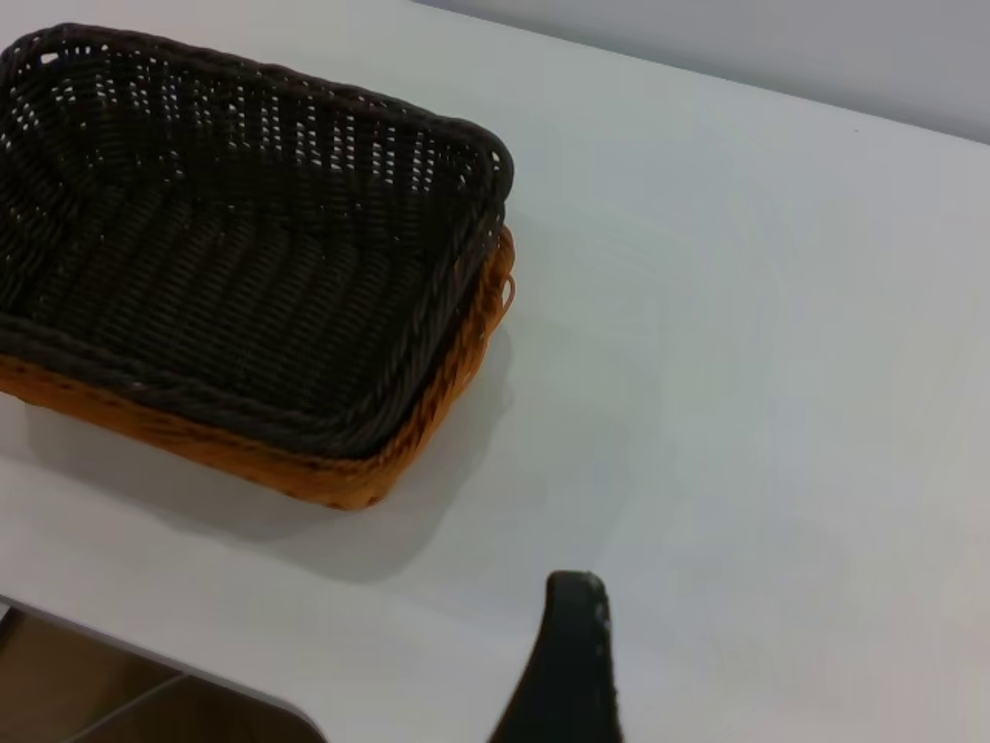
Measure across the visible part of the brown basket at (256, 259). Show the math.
Actual span ≈ 22.2 cm
Edge pixels: (180, 452), (282, 68)
Span in pixels = √((282 - 180)² + (452 - 68)²) = 397 px
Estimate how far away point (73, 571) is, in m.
0.492
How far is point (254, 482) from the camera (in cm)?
49.7
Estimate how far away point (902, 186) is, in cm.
67.0
